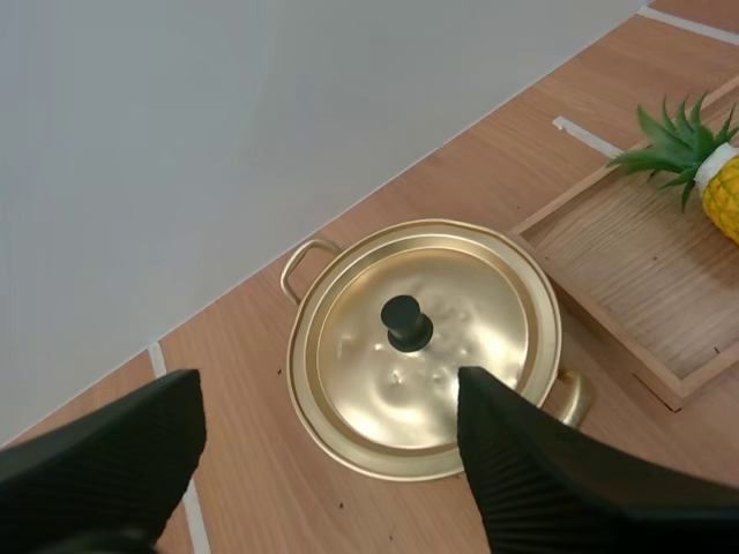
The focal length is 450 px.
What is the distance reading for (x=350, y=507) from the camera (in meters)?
0.307

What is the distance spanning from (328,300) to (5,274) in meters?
0.312

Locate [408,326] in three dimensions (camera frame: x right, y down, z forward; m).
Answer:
(0.018, 0.030, 0.273)

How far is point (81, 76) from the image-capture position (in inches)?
11.99

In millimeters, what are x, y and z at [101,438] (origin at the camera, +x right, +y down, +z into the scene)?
(-48, 28, 77)

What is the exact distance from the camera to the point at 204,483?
34.3cm

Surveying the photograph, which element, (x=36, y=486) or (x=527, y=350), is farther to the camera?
(x=527, y=350)

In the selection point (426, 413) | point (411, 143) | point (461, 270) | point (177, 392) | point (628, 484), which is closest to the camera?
point (628, 484)

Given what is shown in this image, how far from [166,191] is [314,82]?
0.159 metres

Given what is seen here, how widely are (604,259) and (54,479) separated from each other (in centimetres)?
38.7

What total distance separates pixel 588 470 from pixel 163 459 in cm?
8.4

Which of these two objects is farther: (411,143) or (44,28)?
(411,143)

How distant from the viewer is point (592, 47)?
1.881 ft

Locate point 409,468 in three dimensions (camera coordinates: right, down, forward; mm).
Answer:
(17, 107, 248)

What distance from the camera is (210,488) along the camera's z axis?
13.36 inches

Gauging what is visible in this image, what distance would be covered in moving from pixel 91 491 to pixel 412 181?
456 millimetres

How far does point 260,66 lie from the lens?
13.05 inches

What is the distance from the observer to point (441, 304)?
30.3 cm

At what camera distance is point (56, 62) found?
295mm

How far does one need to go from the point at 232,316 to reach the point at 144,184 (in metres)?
0.146

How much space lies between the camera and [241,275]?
1.581ft

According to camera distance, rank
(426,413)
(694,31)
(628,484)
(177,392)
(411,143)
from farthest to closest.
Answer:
(694,31) > (411,143) > (426,413) > (177,392) > (628,484)

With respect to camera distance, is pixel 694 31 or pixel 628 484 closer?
pixel 628 484
